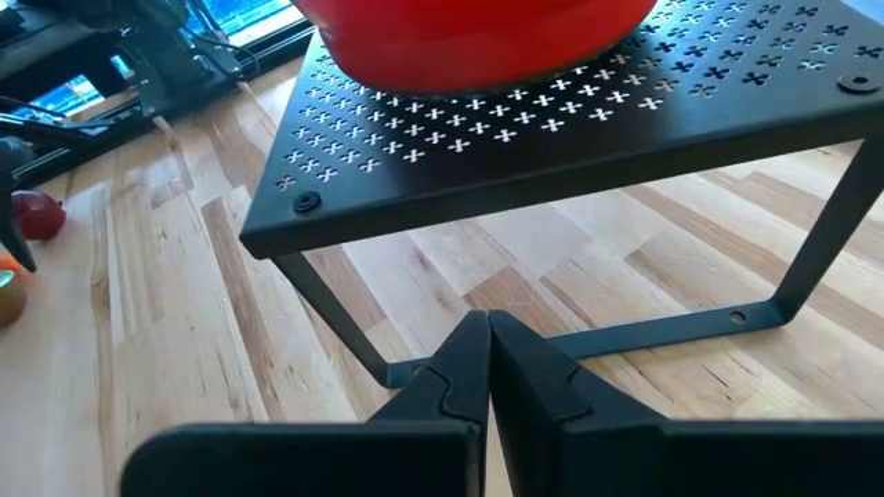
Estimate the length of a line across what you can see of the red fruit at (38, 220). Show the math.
True size: about 4.7 cm
Edge pixels: (38, 192), (38, 240)
Apparent size = 240 - 192 = 48 px
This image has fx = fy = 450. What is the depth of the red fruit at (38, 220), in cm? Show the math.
Distance from the camera = focal length * true size / apparent size = 450 * 4.7 / 48 = 44.1 cm
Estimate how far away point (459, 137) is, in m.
0.156
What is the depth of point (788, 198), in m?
0.270
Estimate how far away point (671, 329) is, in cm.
23.2
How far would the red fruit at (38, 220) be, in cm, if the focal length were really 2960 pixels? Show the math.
Distance from the camera = focal length * true size / apparent size = 2960 * 4.7 / 48 = 289.8 cm
